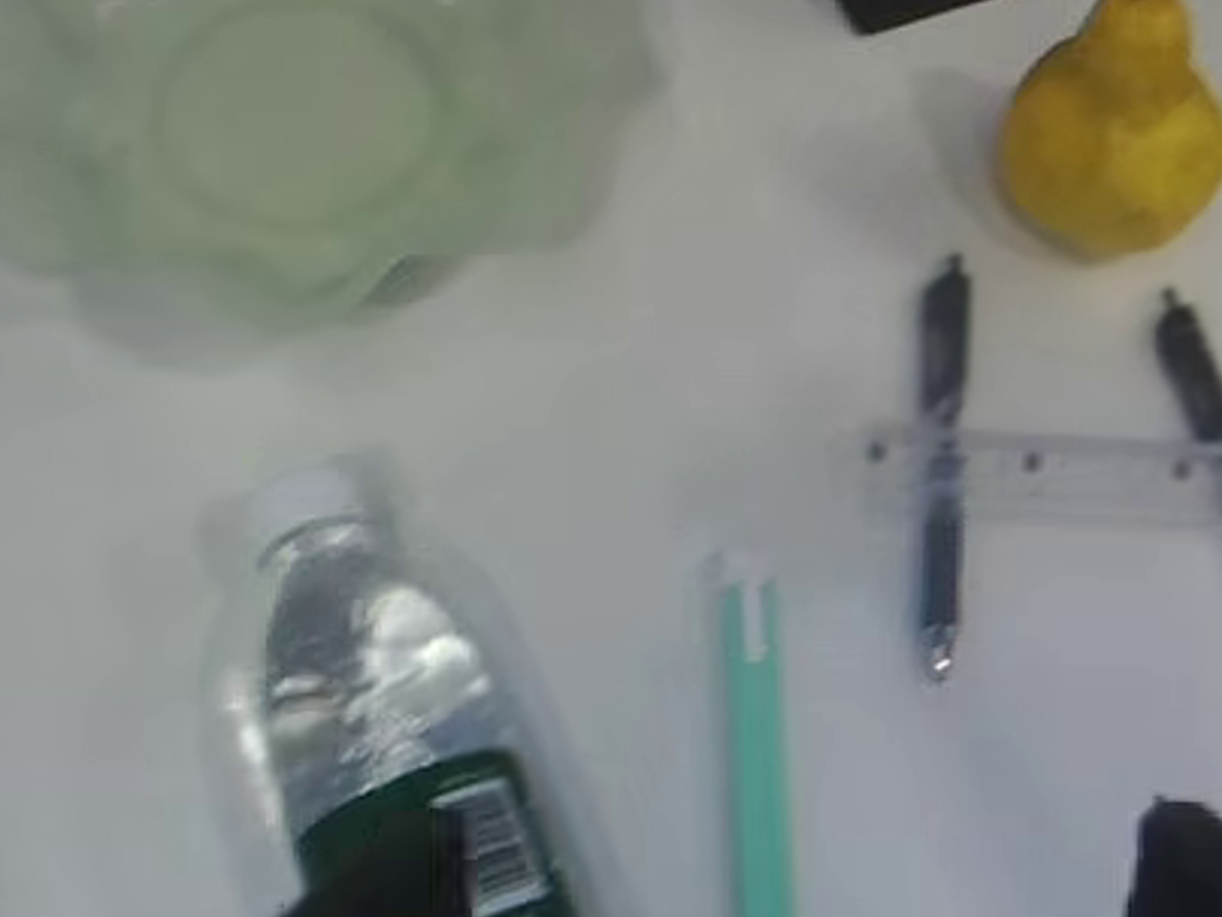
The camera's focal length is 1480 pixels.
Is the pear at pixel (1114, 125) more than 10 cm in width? No.
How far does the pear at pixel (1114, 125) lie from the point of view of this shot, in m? Approximately 0.463 m.
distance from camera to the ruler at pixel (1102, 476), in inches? Approximately 18.7 in.
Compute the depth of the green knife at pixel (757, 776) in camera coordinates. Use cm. Approximately 42.4 cm.
